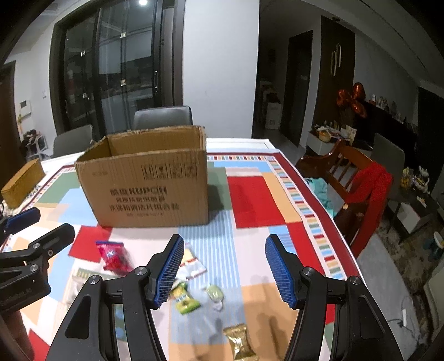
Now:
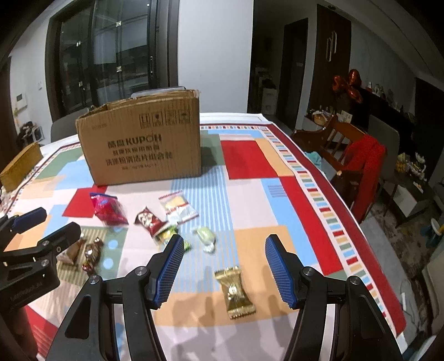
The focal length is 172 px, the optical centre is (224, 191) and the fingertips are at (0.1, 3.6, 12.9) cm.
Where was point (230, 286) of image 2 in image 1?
[236, 341]
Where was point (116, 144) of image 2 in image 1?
[119, 192]
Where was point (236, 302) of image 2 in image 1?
[242, 354]
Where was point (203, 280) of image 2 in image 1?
[212, 336]
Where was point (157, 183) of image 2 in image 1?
[164, 230]
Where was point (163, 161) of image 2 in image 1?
[169, 211]
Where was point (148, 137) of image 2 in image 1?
[152, 189]
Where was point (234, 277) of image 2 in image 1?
[241, 333]
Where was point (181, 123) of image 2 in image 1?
[188, 176]
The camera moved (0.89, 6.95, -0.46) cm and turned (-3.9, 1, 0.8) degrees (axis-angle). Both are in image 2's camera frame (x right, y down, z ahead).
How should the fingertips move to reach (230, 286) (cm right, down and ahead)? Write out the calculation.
Same point in image 1: (236, 341)
Lens distortion: too large to triangulate
Depth ≈ 16.7 cm
Right of the camera ≈ 0.6 cm
Down from the camera ≈ 10.4 cm
From the fingertips = (right, down, depth) − fingertips = (0.6, 10.4, 16.7) − (0.1, 3.6, 12.9) = (0.5, 6.8, 3.8) cm
Between the fingers? no
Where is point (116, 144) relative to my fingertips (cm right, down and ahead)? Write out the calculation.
Same point in image 1: (119, 192)
Lens distortion: too large to triangulate
Depth ≈ 24.6 cm
Right of the camera ≈ -18.6 cm
Down from the camera ≈ -8.1 cm
From the fingertips = (right, down, depth) − fingertips = (-18.6, -8.1, 24.6) − (0.1, 3.6, 12.9) = (-18.7, -11.7, 11.7) cm
Between the fingers? no
